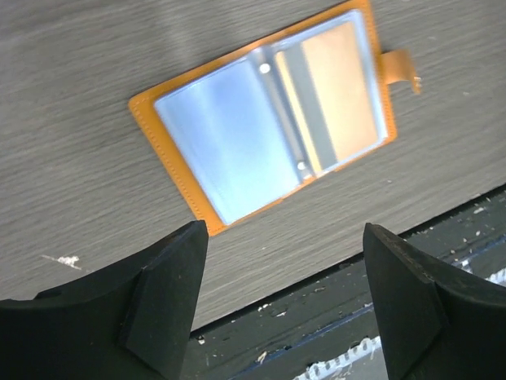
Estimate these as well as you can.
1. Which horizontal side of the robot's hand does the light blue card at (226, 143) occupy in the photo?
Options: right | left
left
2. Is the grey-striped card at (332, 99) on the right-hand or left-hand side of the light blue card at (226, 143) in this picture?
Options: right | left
right
